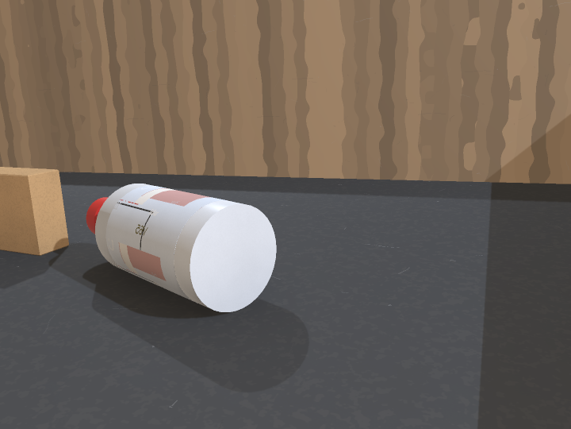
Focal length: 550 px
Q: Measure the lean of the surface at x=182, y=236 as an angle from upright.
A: 32°.
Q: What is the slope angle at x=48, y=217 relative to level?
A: 90°.
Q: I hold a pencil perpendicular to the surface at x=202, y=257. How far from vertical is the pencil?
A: 90°.
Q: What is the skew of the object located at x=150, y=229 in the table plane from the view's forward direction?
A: 43°.
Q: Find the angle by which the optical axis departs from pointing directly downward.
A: 76°.
